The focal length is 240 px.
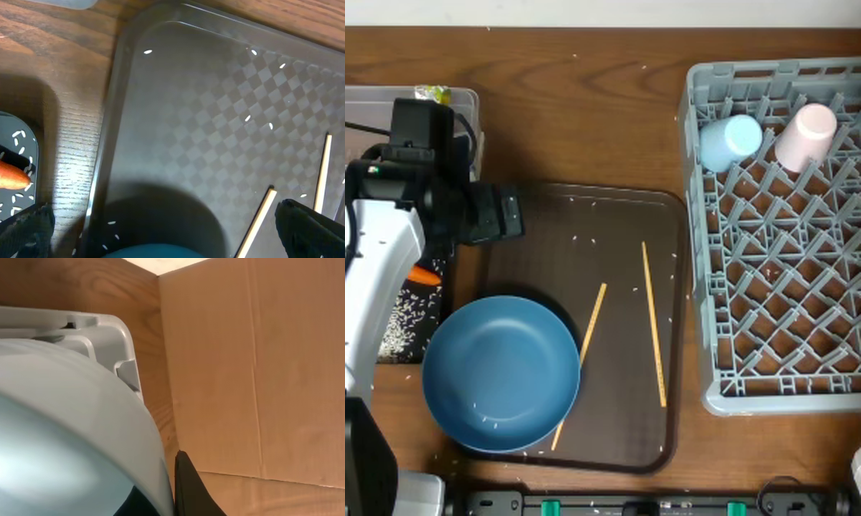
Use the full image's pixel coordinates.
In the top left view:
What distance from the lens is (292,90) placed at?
0.795ft

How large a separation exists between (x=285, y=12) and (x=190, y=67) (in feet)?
0.36

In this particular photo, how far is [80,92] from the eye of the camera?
196 millimetres

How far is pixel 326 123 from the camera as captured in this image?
0.853 ft

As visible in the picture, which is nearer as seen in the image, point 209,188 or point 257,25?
point 257,25

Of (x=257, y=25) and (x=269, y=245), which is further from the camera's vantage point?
(x=269, y=245)

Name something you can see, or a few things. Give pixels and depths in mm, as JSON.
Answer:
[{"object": "brown tray", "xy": [222, 108], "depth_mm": 227}]

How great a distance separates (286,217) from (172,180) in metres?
0.14

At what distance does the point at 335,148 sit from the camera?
26.9cm

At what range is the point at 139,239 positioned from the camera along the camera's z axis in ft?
0.75

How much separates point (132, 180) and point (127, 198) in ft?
0.06

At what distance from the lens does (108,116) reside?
20.1 cm

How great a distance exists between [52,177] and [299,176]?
253 millimetres

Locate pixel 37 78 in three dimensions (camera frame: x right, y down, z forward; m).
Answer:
(-0.109, -0.040, 0.186)

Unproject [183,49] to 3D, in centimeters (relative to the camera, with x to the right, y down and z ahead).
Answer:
(1.0, -7.0, 20.8)

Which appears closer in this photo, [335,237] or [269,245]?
[335,237]

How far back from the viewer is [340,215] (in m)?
0.28

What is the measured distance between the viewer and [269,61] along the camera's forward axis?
0.23 metres
